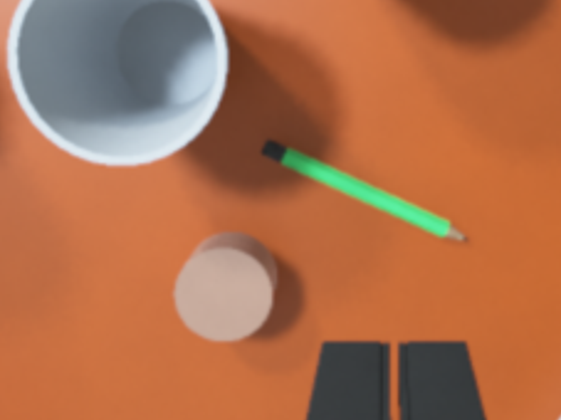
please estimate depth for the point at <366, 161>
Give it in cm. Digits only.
38.0
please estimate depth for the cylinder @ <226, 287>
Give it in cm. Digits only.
36.9
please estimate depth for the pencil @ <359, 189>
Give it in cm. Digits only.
37.5
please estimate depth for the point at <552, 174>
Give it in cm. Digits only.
37.4
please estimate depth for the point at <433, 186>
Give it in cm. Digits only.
38.0
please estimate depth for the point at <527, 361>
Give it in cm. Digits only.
39.8
